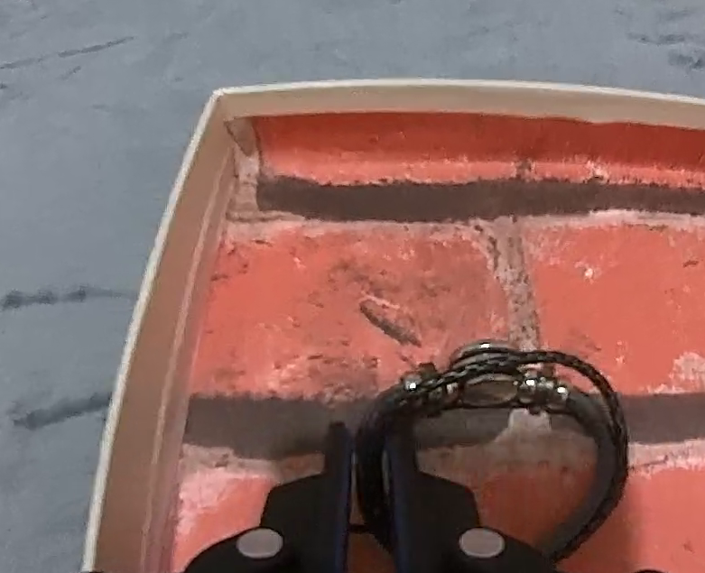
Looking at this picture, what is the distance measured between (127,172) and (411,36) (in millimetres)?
141

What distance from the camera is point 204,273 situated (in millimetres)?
166

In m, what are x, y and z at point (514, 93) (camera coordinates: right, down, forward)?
(0.053, -0.064, 0.170)

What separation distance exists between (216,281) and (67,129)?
0.125m

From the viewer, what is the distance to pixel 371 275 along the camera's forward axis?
0.171 m

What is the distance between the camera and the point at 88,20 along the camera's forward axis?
285 mm

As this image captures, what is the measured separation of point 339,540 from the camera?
7.8cm

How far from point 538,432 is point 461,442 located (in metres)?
0.021

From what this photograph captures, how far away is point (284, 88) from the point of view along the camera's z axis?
17.6cm

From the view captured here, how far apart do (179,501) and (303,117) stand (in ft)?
0.419

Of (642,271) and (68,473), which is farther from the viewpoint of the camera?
(642,271)

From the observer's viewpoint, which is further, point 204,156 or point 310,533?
point 204,156

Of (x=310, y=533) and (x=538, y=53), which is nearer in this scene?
(x=310, y=533)

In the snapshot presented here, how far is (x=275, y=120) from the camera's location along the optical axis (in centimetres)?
18.4

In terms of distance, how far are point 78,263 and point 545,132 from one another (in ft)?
0.562

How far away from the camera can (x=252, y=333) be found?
6.41 inches

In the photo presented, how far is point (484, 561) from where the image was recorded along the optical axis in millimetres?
69

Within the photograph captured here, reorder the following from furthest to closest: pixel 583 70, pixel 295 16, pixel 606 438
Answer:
pixel 295 16 → pixel 583 70 → pixel 606 438

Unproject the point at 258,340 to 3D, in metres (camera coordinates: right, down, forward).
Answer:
(-0.028, 0.016, 0.161)

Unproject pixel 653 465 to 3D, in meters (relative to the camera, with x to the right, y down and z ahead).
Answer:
(0.082, 0.049, 0.130)

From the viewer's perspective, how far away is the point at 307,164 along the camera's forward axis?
0.637 ft

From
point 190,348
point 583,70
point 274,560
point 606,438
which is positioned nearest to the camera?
point 274,560

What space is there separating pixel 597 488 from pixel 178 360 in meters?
0.117
